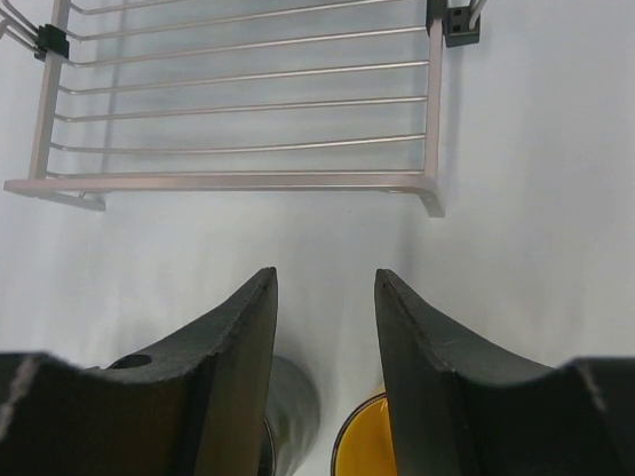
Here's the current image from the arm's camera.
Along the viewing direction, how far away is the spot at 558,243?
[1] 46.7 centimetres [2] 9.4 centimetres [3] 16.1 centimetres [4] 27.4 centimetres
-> 4
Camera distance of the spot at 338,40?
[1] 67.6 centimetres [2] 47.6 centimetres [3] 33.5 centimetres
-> 3
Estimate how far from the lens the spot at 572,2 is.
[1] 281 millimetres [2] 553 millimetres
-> 1
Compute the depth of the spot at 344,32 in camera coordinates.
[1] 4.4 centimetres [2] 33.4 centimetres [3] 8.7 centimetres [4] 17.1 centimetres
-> 2
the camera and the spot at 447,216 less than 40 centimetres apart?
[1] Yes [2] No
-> 1
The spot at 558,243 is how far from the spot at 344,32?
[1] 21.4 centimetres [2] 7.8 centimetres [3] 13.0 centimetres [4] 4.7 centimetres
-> 1
